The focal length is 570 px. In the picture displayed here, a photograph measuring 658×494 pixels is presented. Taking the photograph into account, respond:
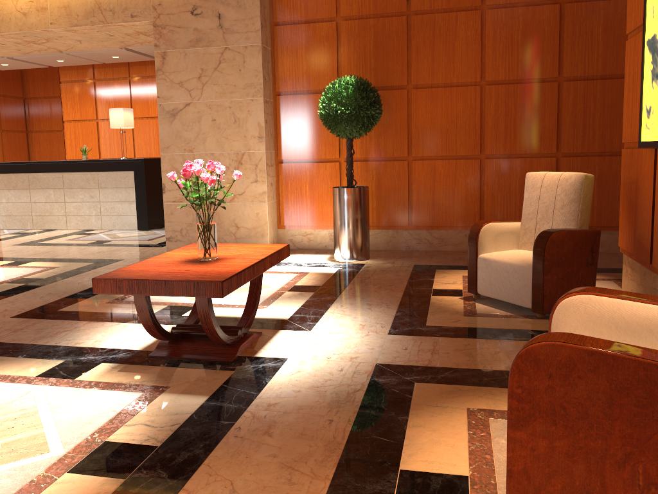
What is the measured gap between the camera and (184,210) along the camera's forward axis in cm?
686

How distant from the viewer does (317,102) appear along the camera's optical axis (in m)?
6.67

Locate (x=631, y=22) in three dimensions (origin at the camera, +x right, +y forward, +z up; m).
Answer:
(2.19, 4.12, 1.46)

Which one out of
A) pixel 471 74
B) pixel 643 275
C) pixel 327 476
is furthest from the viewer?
pixel 471 74

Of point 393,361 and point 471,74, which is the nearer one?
point 393,361

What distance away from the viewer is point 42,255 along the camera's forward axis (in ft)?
22.8

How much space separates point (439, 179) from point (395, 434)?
4.48 metres

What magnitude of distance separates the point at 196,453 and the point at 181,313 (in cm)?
209

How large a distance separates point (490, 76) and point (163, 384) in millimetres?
4872

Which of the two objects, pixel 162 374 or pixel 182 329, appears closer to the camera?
pixel 162 374

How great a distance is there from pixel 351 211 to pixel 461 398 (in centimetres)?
349

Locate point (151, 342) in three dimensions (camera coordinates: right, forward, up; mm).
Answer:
(-1111, 3559, -739)

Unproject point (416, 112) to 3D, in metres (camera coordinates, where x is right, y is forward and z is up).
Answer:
(0.98, 6.44, 1.26)

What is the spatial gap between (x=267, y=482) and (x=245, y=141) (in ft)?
16.4

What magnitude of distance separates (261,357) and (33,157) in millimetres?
12952

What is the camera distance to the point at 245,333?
3.51 metres

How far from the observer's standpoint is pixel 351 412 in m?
2.53

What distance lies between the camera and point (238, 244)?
394 cm

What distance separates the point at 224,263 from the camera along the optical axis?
10.7 feet

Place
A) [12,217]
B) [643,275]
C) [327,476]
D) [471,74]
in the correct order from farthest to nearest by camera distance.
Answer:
[12,217]
[471,74]
[643,275]
[327,476]

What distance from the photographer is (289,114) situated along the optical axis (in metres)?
6.76

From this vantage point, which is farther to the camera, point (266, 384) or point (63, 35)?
point (63, 35)

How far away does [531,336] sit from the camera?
11.4 feet
